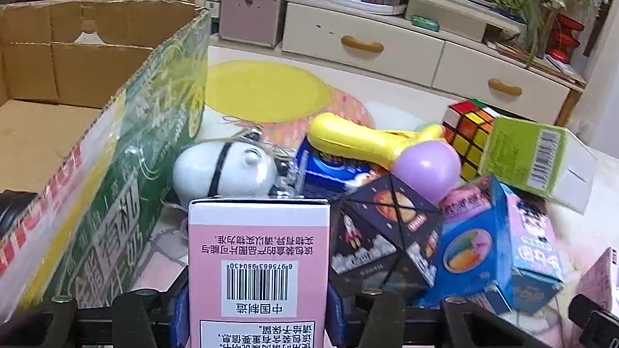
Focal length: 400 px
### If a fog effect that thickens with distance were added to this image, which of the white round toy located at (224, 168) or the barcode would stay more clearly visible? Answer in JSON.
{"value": "the barcode"}

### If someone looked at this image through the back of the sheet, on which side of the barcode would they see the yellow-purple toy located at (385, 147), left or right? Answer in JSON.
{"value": "left"}

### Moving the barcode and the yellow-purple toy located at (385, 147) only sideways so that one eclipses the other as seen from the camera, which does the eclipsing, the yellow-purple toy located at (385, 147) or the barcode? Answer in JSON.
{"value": "the barcode"}

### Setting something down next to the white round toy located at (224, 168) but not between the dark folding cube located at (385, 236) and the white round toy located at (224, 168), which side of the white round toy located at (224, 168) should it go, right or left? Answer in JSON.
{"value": "left"}

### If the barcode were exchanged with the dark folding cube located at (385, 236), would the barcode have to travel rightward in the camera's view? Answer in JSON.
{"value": "yes"}

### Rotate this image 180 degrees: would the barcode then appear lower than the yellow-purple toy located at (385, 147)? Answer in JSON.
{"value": "no"}

